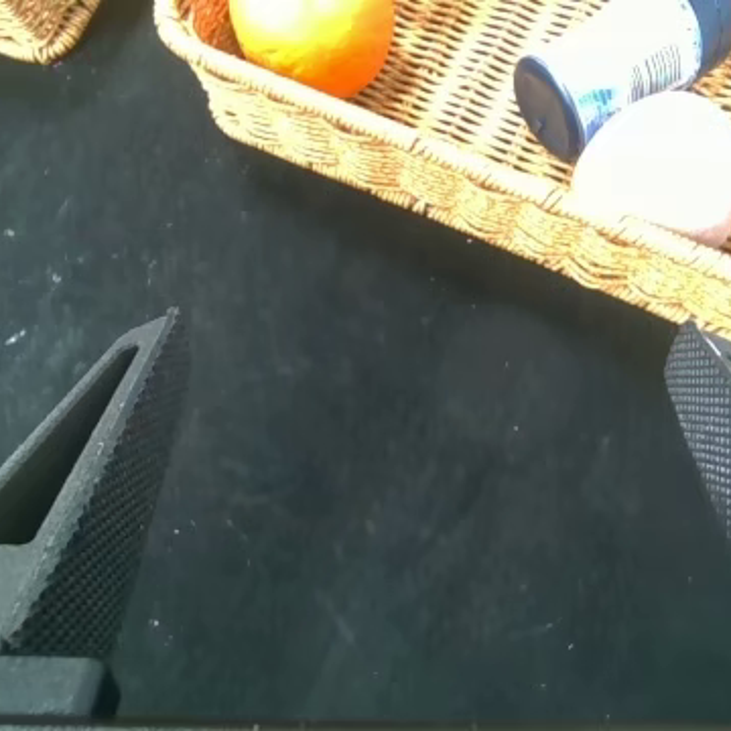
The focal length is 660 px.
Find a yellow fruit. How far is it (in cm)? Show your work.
Position in the image: (313, 39)
Endpoints: (242, 48), (388, 48)
Size in pixels = 388 - 242 = 146 px
True size ≈ 6.3 cm
Depth = focal length · true size / size in pixels = 660 · 6.3 / 146 = 28.5 cm
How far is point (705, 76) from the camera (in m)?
0.31
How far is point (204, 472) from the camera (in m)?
0.30
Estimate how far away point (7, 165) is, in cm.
35.1
